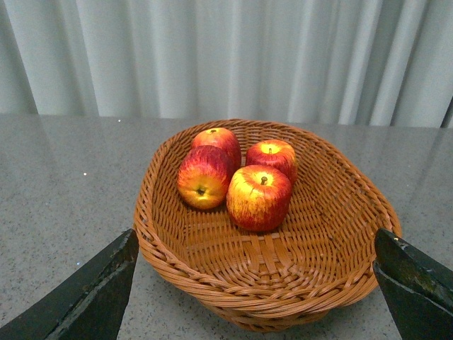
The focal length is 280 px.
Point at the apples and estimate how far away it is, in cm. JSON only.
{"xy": [260, 197], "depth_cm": 27.7}
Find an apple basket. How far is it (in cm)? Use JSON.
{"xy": [318, 263], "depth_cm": 27.1}
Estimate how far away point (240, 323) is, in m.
0.214
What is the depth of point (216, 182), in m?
0.315
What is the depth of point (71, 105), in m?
0.690
